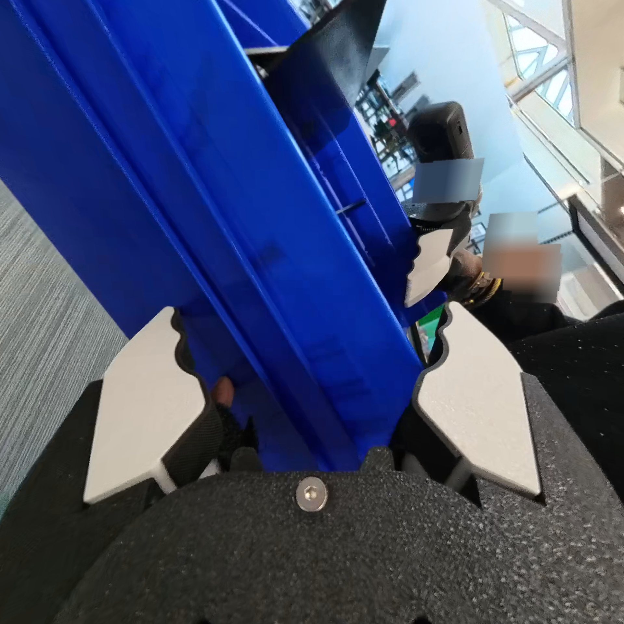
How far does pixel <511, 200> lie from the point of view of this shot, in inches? About 145.4in.
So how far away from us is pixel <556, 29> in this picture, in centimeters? Approximately 295.5cm.
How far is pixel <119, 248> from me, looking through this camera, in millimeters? Somewhere near 125mm.
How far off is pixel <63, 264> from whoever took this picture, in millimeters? Around 939mm.
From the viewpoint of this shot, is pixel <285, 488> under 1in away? no
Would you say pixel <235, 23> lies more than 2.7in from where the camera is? yes
